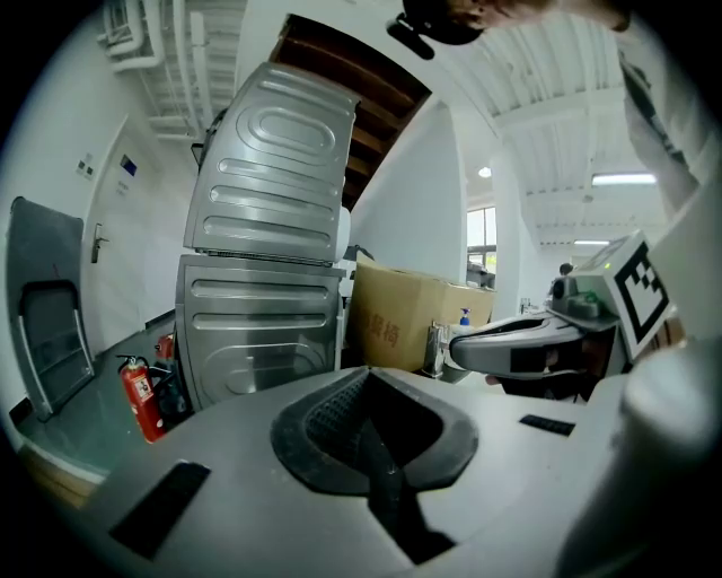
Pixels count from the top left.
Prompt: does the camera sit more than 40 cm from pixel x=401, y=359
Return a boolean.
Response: true

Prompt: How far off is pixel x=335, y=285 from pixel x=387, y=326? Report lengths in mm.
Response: around 256 mm

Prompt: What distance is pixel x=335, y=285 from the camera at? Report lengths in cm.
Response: around 58.5 cm

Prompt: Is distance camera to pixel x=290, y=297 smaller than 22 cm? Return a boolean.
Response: false

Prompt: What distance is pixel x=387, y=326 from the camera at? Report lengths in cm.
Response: around 64.4 cm

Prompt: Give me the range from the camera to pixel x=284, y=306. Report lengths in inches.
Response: around 19.4 in

